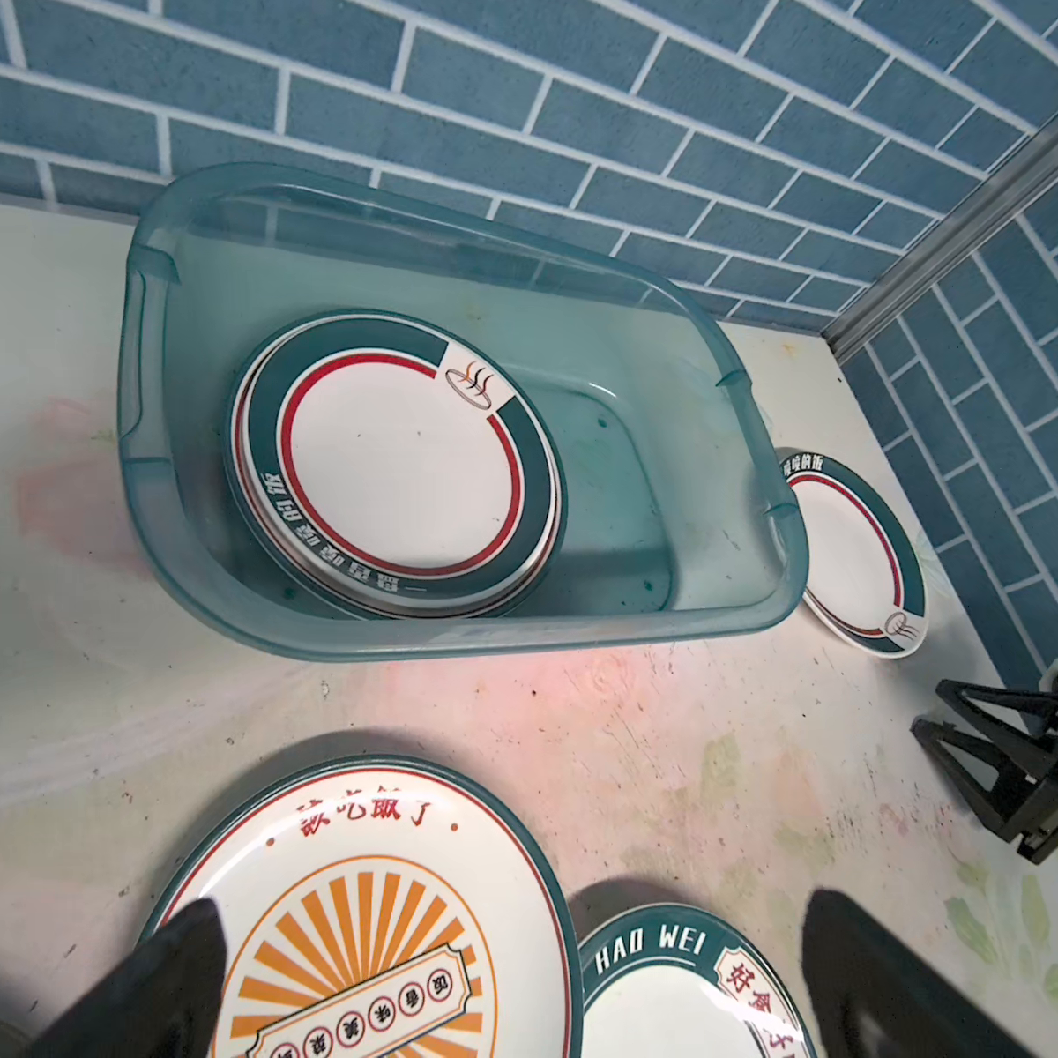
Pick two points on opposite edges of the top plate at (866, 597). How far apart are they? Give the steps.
Actual span ≈ 18.1 cm
Opposite edges: (842, 464), (875, 653)
Span in pixels = √((875 - 842)² + (653 - 464)²) = 192 px
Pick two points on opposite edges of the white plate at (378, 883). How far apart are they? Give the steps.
Actual span ≈ 17.2 cm
Opposite edges: (158, 907), (566, 907)
Span in pixels = 566 - 158 = 408 px
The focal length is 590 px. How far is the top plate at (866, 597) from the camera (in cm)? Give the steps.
Depth = focal length · actual span / span in pixels = 590 · 18.1 / 192 = 55.6 cm
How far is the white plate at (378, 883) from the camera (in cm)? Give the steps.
Depth = focal length · actual span / span in pixels = 590 · 17.2 / 408 = 24.9 cm
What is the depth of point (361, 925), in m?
0.262
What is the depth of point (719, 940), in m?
0.320
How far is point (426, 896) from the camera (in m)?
0.277
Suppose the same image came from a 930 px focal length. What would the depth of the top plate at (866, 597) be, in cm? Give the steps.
Depth = focal length · actual span / span in pixels = 930 · 18.1 / 192 = 87.7 cm
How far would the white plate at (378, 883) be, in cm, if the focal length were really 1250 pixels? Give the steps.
Depth = focal length · actual span / span in pixels = 1250 · 17.2 / 408 = 52.7 cm
